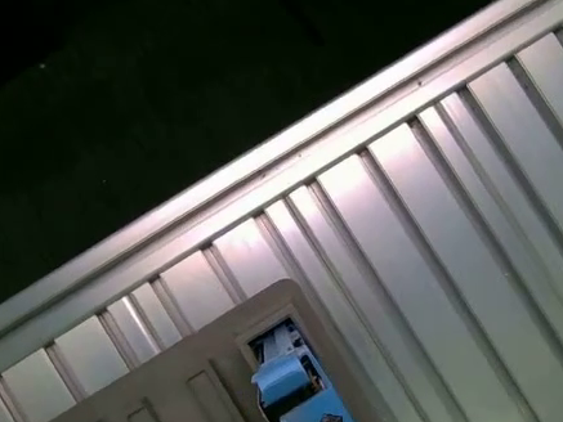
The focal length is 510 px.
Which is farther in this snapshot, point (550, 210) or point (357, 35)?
point (357, 35)

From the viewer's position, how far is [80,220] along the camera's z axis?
1.137 m

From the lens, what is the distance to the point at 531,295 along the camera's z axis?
330mm

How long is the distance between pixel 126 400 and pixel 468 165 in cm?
26.5

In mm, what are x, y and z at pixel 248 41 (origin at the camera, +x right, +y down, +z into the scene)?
(-76, -385, 1185)

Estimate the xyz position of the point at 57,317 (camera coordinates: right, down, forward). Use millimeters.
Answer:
(-144, 68, 322)

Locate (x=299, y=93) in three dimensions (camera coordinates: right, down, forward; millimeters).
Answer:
(41, -266, 1173)

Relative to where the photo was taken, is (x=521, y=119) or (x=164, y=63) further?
(x=164, y=63)

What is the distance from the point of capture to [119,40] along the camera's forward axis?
3.880 ft

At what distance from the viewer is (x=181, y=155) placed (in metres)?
1.153

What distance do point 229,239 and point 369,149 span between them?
10.9cm

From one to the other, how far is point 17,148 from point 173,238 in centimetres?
98.7

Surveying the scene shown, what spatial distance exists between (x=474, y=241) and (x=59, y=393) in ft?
0.932

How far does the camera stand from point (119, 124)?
1.160m

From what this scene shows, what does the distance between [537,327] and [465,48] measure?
191 mm

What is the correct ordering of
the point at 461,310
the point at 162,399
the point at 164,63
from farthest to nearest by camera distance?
the point at 164,63 > the point at 461,310 > the point at 162,399

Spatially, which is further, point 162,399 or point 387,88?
point 387,88

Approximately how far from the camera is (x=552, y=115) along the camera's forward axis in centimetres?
34.4

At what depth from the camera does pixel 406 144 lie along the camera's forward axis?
13.37 inches

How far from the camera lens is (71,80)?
1.171 meters

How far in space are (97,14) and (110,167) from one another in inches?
14.13

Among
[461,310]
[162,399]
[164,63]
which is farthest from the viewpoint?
[164,63]

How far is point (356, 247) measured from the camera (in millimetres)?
333
